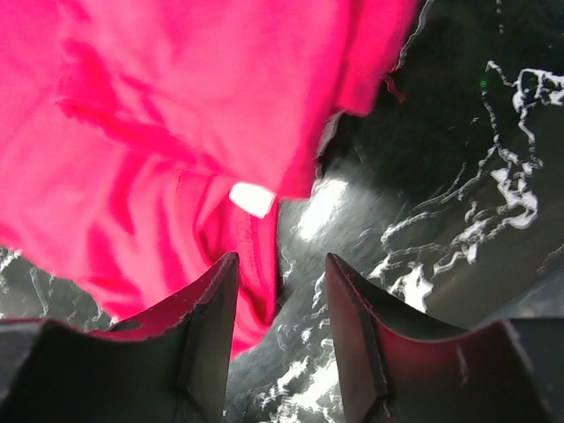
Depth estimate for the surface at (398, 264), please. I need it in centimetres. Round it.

about 20 centimetres

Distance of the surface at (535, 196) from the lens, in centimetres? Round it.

about 16 centimetres

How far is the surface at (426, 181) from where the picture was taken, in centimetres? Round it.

about 17 centimetres

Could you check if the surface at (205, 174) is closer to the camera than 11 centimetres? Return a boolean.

false

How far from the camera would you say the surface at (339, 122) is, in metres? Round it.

about 0.17 metres

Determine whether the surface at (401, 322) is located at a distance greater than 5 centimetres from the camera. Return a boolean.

true

